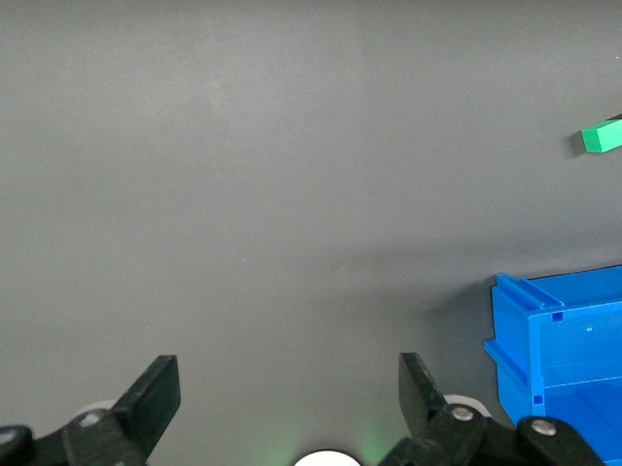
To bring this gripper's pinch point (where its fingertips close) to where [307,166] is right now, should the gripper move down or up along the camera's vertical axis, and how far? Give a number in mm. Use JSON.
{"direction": "up", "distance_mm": 170}

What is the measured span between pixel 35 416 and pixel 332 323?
1.850 ft

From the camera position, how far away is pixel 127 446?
8.7 cm

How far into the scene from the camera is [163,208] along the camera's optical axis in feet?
1.942

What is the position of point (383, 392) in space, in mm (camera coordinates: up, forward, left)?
(-273, 657, -121)

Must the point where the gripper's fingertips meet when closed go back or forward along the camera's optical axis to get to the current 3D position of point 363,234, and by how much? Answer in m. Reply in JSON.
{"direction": "forward", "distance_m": 0.434}

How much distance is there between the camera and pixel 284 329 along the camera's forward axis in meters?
0.633

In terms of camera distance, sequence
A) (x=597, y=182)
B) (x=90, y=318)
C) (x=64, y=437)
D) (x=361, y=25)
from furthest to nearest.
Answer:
(x=90, y=318) → (x=597, y=182) → (x=361, y=25) → (x=64, y=437)

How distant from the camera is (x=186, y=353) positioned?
2.115 feet

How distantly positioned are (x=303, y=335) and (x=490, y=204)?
36.8 centimetres

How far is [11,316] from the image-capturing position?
0.634m

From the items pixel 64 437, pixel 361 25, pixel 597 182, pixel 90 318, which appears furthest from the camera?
pixel 90 318

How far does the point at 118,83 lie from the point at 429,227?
0.519 metres

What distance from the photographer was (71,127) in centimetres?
56.7

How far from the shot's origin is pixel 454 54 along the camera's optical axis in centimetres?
54.1

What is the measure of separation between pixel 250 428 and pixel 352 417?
0.185 m

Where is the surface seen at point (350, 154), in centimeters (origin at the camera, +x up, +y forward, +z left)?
(12.5, 57.2, -5.5)

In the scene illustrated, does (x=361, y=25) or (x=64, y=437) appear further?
(x=361, y=25)

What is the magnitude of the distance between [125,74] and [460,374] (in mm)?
721

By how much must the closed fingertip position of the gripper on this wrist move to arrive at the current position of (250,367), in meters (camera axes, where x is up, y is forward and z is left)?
(-0.163, 0.485, 0.100)

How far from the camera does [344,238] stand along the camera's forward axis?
600mm

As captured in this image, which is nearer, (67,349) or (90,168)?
(90,168)

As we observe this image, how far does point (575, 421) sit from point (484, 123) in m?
0.486

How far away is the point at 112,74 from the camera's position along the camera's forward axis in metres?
0.550

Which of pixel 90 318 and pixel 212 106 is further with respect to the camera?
pixel 90 318

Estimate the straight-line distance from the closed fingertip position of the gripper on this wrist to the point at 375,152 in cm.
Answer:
46.1

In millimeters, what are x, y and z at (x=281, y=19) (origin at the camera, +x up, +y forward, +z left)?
(310, 533, 47)
